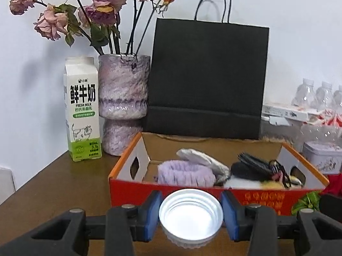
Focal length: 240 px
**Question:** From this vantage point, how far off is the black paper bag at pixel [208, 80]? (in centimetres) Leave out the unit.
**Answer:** 50.9

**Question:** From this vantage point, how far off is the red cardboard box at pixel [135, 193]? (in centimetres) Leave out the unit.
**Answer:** 30.1

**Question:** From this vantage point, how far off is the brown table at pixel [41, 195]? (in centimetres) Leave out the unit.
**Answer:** 35.0

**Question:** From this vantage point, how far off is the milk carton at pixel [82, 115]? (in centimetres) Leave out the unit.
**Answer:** 48.7

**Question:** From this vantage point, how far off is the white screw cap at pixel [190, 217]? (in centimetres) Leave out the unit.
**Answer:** 13.5

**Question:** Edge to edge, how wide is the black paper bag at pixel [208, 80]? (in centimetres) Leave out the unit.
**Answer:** 25.1

